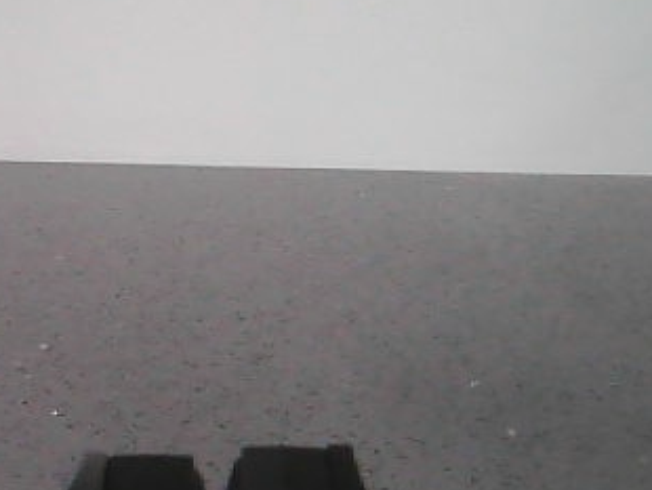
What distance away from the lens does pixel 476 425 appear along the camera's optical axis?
0.374m

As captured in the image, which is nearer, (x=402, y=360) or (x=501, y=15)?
(x=402, y=360)

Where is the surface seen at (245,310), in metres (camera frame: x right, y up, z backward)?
(-0.035, -0.029, -0.452)

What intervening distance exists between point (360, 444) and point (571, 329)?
143mm

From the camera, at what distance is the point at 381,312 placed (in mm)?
461

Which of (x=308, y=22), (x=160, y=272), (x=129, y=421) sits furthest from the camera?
(x=308, y=22)

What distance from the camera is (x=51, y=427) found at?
0.347m

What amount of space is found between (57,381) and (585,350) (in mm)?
214

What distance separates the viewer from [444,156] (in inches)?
26.10

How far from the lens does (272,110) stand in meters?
0.640

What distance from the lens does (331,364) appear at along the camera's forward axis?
410 mm

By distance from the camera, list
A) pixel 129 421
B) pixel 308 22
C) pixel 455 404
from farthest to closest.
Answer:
pixel 308 22
pixel 455 404
pixel 129 421

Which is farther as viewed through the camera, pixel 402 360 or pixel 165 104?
pixel 165 104

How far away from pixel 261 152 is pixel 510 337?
0.253m

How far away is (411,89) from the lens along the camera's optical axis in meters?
0.645

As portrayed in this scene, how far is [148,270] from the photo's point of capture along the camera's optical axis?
0.485m

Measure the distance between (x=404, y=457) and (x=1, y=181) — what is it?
33.8 centimetres

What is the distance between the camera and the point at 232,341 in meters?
0.422

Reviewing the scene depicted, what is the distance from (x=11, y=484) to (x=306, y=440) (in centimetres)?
10.1

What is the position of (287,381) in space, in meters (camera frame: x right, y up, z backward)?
(-0.015, -0.052, -0.394)

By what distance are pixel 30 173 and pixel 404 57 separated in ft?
0.771

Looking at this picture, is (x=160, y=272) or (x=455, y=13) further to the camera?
(x=455, y=13)

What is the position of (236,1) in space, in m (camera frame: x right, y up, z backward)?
(-0.053, 0.144, -0.614)
